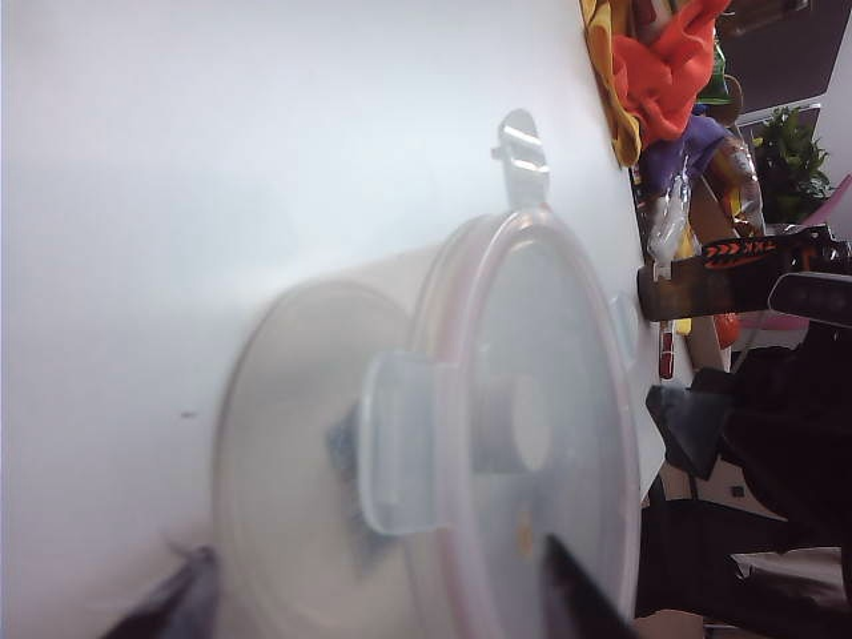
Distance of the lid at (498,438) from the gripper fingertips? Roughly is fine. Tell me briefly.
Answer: About 100 mm straight-line.
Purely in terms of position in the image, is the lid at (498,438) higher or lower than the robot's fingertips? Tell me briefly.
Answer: The lid at (498,438) is higher in the image.
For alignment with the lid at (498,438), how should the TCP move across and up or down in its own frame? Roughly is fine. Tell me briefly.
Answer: Move 28 mm to the right and 46 mm down.
